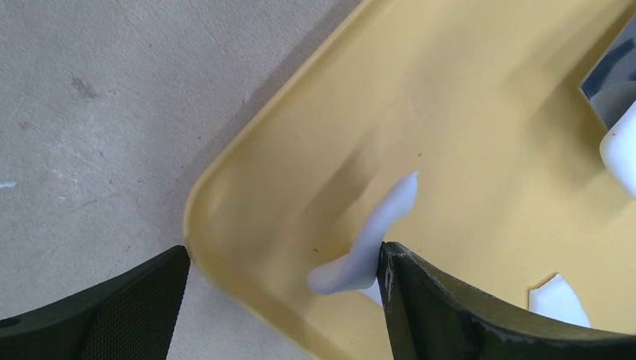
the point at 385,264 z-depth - 15 cm
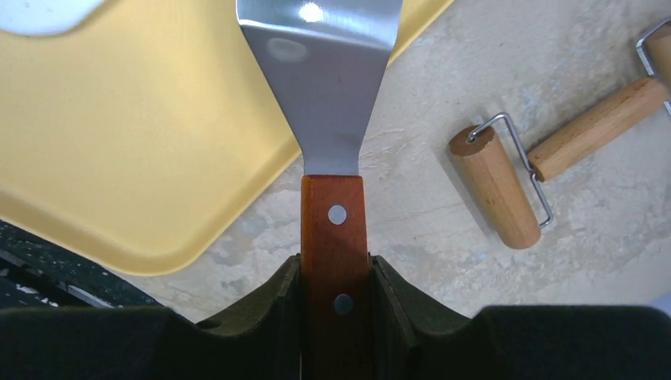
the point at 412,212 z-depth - 25 cm
